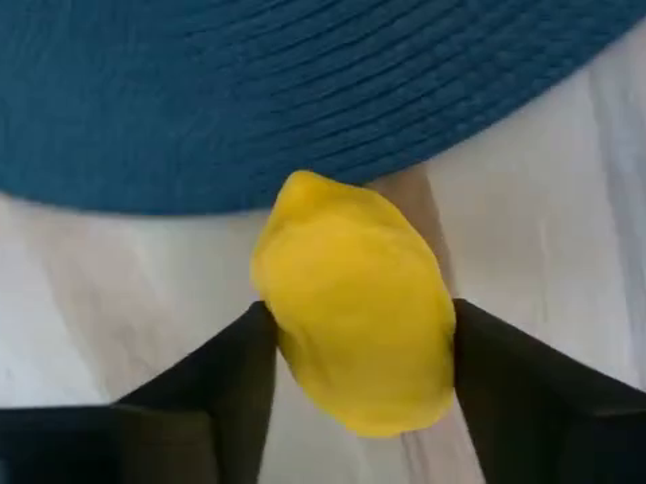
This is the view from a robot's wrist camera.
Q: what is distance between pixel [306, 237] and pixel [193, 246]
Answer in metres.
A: Around 0.053 m, point to point.
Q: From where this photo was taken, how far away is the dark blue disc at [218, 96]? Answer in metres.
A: It's roughly 0.120 m from the lens.
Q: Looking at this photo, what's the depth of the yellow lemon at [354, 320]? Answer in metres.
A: That's 0.096 m.
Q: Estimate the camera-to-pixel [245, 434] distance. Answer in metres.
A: Approximately 0.075 m.
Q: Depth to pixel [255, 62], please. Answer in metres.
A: About 0.116 m from the camera.
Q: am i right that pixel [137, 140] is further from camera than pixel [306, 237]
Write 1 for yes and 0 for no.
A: 1
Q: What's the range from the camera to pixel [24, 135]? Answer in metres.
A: The depth is 0.130 m.
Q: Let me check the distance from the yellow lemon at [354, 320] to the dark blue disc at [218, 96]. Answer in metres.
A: Best guess: 0.072 m.
